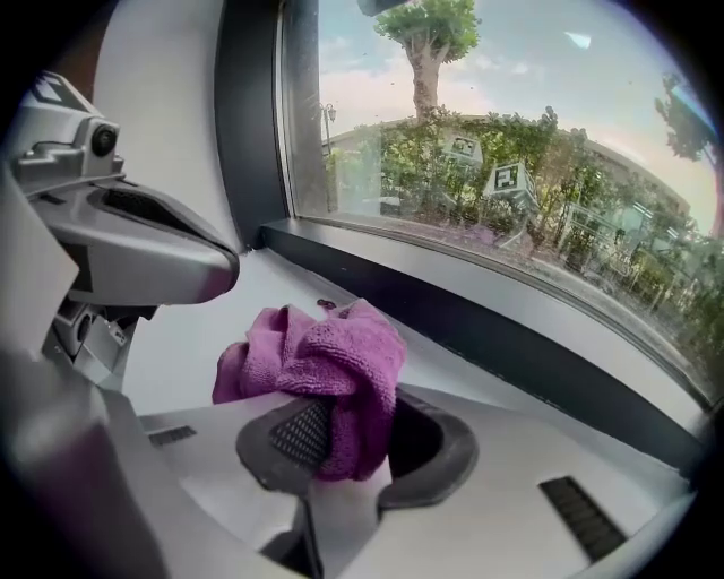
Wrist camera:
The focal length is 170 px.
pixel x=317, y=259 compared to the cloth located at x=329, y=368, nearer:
cloth located at x=329, y=368
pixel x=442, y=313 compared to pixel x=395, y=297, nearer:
pixel x=442, y=313
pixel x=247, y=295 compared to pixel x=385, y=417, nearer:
pixel x=385, y=417
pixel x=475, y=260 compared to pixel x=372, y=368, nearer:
pixel x=372, y=368
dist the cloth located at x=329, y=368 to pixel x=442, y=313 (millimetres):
90
